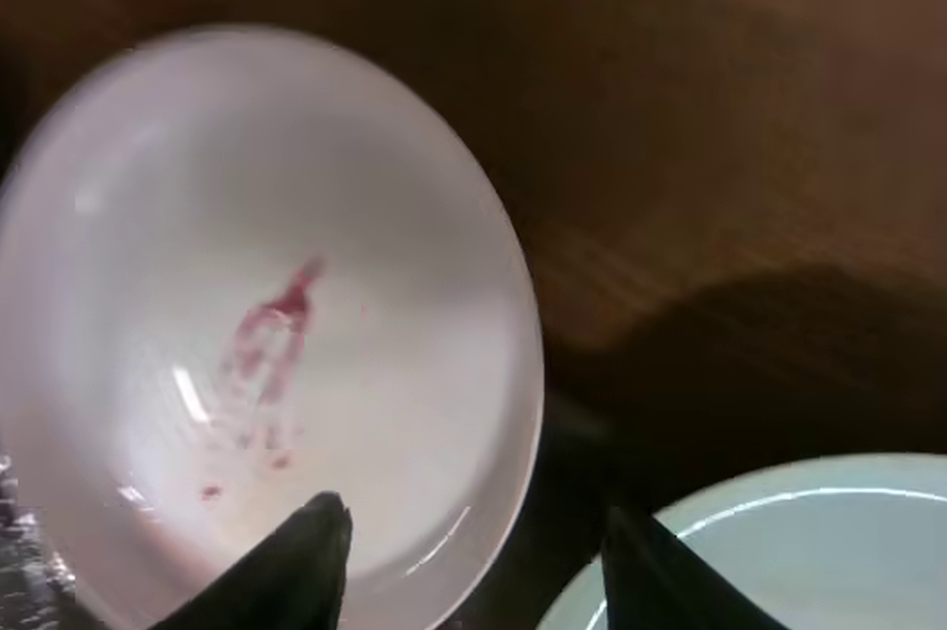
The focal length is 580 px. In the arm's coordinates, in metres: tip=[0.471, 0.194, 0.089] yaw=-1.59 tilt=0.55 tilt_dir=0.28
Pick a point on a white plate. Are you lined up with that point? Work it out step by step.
White plate: at (238, 160)
Spot straight below the gripper: (521, 452)
Error right in the picture ~ -0.106 m
Error up in the picture ~ 0.103 m
Picture right, in the arm's axes = (cos(yaw), sin(yaw)) = (cos(-1.59), sin(-1.59)) = (-0.019, -1.000)
Picture up, in the arm's axes = (-sin(yaw), cos(yaw)) = (1.000, -0.019)
Move = error right * picture right + error up * picture up = -0.106 * (-0.019, -1.000) + 0.103 * (1.000, -0.019) = (0.105, 0.104) m
Target = tip + move = (0.471, 0.194) + (0.105, 0.104) = (0.576, 0.298) m
Distance to move = sqrt(0.105**2 + 0.104**2) = 0.148 m
Lined up (within 0.02 m)? 0.148 >= 0.02, so no
